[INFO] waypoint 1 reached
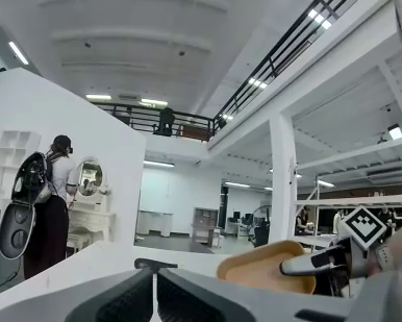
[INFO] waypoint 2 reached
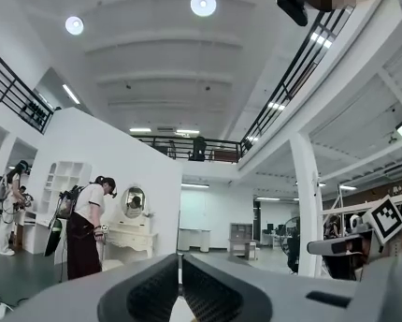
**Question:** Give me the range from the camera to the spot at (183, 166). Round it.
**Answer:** approximately 410 cm

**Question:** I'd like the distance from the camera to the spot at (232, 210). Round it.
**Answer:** approximately 480 cm

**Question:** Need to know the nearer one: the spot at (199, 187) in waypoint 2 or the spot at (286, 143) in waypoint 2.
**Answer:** the spot at (286, 143) in waypoint 2

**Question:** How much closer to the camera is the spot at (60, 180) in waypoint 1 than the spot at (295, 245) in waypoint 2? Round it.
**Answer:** 118 cm

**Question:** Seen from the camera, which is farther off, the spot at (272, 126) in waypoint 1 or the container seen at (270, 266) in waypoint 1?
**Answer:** the spot at (272, 126) in waypoint 1

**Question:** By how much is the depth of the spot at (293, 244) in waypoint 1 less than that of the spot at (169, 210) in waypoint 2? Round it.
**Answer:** 197 cm

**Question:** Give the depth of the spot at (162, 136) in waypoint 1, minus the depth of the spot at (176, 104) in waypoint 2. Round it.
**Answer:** -221 cm

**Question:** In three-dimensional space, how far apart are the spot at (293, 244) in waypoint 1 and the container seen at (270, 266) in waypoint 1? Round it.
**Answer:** approximately 6 cm

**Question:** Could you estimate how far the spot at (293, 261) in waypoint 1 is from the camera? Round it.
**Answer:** approximately 22 cm

